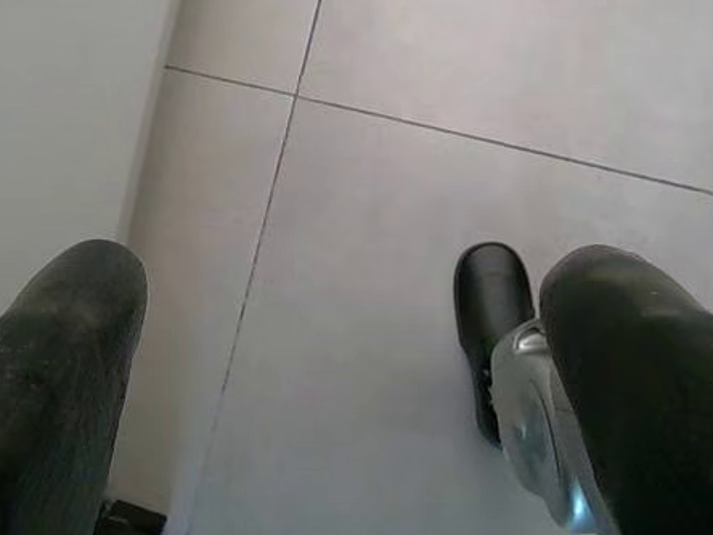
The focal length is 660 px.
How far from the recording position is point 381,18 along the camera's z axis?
625 mm

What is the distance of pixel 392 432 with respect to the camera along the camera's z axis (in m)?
0.650

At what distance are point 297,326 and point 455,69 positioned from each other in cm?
29.0

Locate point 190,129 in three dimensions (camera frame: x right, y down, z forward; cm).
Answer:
(-16.9, -14.0, 65.0)

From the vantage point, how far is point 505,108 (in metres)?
0.621

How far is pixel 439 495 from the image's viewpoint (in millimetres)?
650

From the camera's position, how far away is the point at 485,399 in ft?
2.044

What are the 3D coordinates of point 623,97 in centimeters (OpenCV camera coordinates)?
(24.3, -15.6, 61.5)

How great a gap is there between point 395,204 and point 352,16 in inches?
7.31

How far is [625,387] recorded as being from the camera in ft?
0.263

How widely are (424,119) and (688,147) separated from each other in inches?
9.41

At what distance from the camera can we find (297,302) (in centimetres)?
65.2

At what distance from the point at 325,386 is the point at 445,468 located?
14.0 cm

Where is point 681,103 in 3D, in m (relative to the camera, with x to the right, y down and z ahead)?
(0.293, -0.149, 0.612)

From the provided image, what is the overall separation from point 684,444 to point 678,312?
19 mm

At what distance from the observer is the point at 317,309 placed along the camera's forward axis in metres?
0.651

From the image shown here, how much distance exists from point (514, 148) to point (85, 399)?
0.602 meters

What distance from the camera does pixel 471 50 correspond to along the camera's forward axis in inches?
24.44
